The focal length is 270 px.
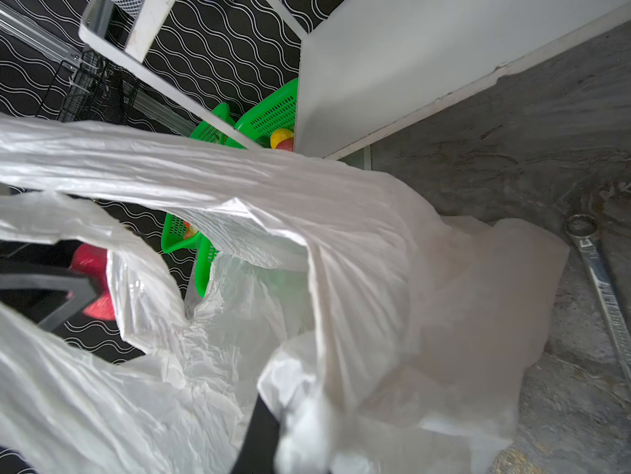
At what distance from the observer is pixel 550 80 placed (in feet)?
1.029

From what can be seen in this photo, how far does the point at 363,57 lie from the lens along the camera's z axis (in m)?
0.263

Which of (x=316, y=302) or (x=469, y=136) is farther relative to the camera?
(x=469, y=136)

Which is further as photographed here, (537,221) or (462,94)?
(537,221)

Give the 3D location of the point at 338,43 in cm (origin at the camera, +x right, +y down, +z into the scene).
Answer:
(2.4, -20.2, 29.7)

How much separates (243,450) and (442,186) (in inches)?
13.96

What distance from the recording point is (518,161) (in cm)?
31.0

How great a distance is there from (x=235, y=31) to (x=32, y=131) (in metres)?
0.554

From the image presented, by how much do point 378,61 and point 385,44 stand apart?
0.016m

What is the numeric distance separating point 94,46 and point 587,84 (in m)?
0.428

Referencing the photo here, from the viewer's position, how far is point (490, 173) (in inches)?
12.74

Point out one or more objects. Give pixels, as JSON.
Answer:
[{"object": "steel spanner", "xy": [607, 295]}]

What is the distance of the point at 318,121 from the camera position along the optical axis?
283mm

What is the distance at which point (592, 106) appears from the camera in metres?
0.287

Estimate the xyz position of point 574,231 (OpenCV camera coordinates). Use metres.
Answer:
(0.225, -0.005, 0.269)

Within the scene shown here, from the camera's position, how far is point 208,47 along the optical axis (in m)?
0.559

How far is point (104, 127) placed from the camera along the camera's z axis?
4.25 inches
